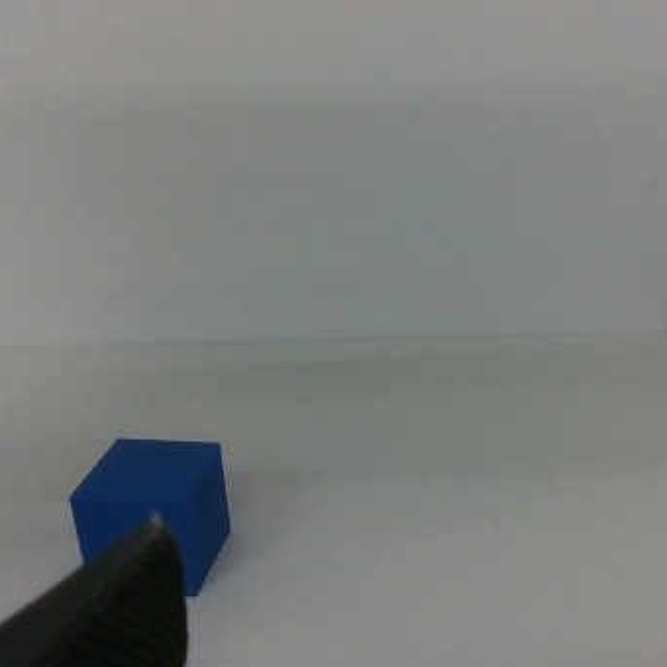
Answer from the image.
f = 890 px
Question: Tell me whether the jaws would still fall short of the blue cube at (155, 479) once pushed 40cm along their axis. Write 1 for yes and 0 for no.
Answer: 0

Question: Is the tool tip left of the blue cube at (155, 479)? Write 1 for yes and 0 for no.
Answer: 0

